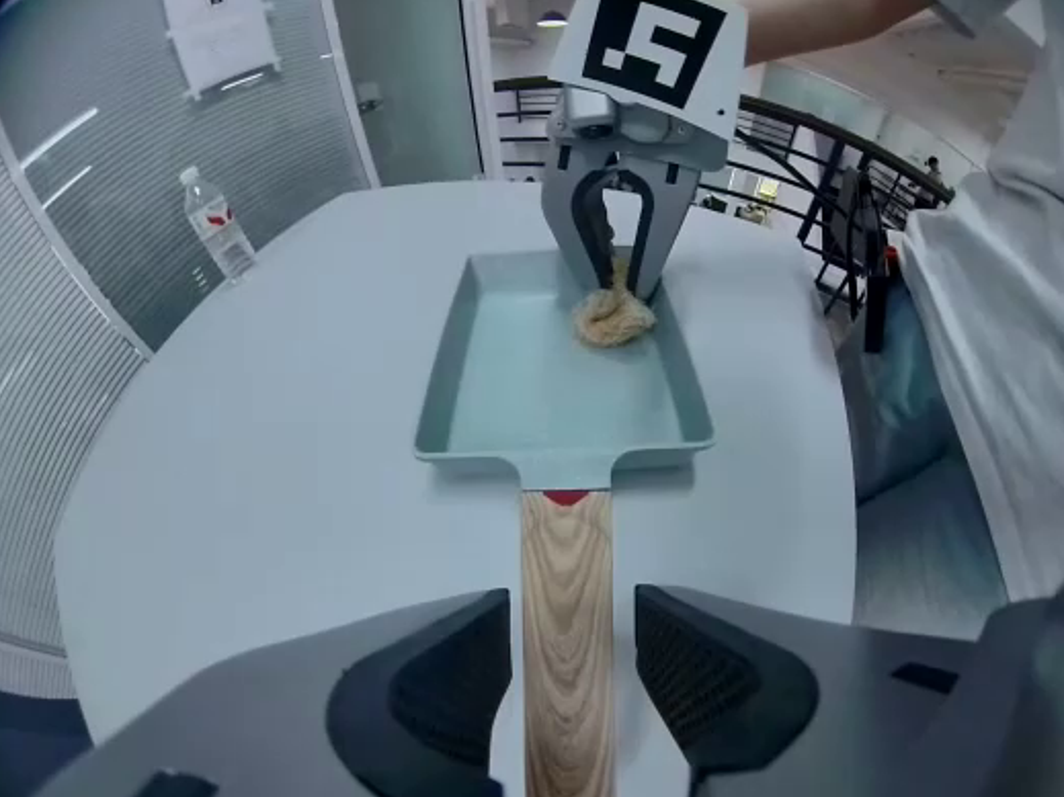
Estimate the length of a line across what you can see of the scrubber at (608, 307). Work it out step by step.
Physical size ≈ 4.7 cm
Edge pixels: (574, 325), (634, 294)
Size in the image = √((634 - 574)² + (325 - 294)²) = 68 px
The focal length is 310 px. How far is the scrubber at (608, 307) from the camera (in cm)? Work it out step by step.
Depth = focal length × physical size / size in the image = 310 × 4.7 / 68 = 21.4 cm
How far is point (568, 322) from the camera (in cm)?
23.8
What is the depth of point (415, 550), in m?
0.15
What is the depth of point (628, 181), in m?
0.16
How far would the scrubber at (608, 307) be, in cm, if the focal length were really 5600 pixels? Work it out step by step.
Depth = focal length × physical size / size in the image = 5600 × 4.7 / 68 = 387.1 cm
